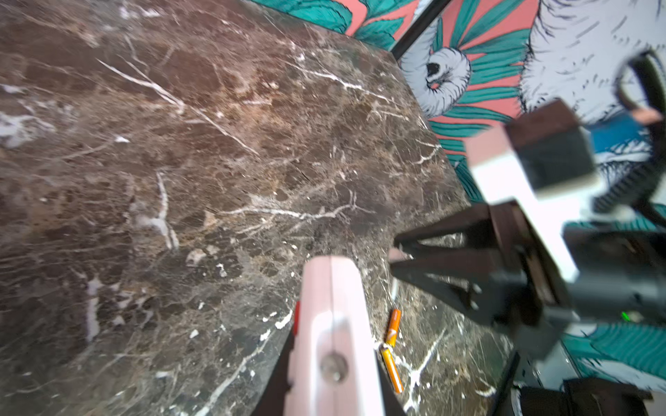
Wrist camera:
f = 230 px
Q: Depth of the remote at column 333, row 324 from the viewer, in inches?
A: 2.6 in.
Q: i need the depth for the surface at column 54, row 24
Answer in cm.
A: 22.1 cm.
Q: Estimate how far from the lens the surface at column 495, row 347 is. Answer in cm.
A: 41.1 cm.
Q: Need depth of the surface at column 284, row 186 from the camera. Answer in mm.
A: 295 mm.
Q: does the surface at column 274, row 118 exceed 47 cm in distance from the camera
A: No.
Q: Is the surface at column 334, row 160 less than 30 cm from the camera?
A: No.
